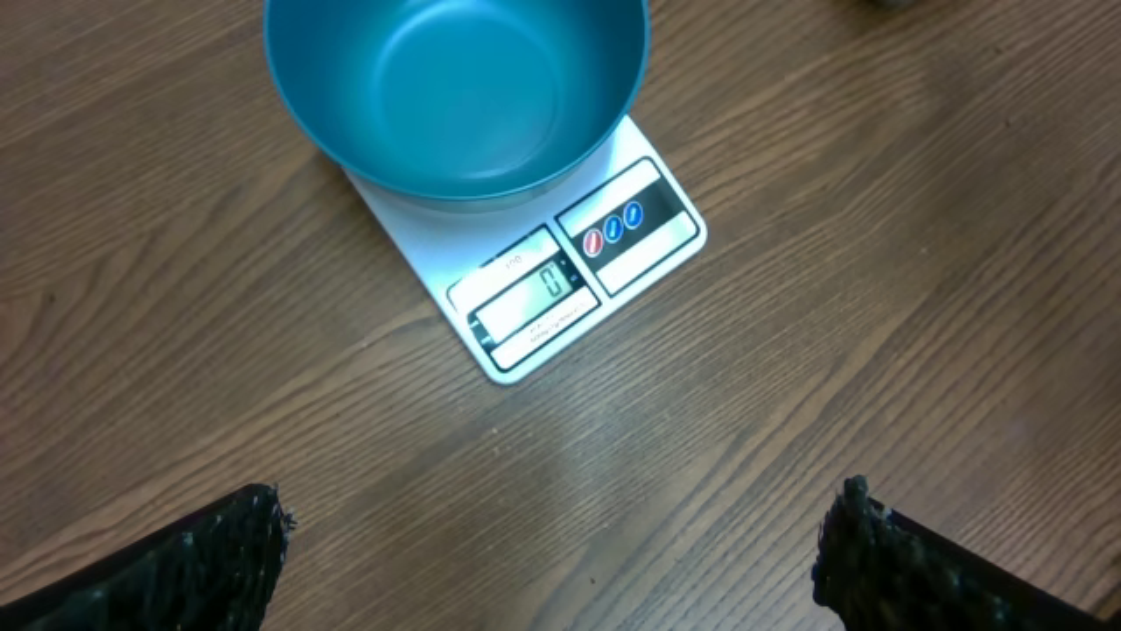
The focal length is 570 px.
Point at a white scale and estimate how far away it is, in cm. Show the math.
Location: (531, 269)
Endpoints: (425, 284), (642, 133)
Size in pixels = √((642 − 425)² + (284 − 133)²) = 264 px
True size ≈ 15.1 cm
Distance = focal length × true size / size in pixels = 570 × 15.1 / 264 = 32.6 cm
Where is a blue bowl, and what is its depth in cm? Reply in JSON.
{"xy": [458, 97], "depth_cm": 30.8}
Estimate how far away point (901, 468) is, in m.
0.331
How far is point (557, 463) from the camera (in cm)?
31.7
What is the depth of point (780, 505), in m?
0.322
